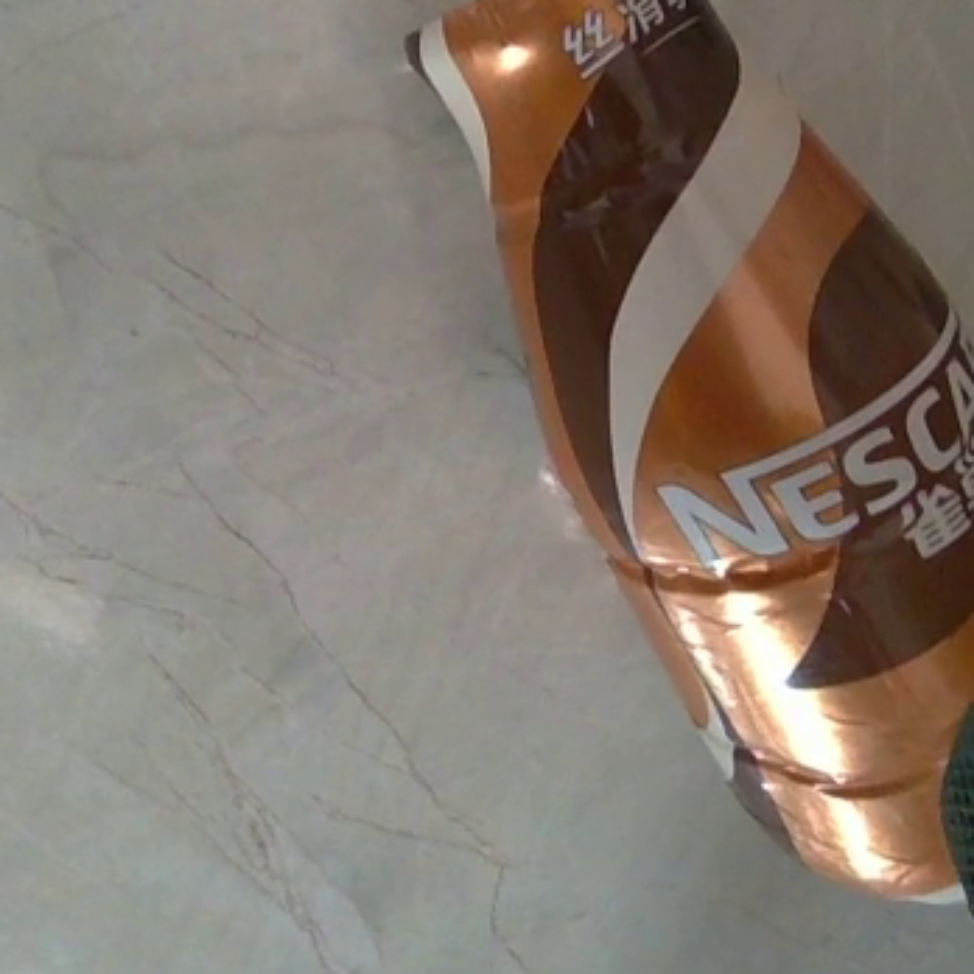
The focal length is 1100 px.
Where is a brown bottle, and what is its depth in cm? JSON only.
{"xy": [762, 426], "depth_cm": 12.6}
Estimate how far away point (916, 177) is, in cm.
18.3
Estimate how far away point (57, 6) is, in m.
0.142
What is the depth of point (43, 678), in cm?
17.0
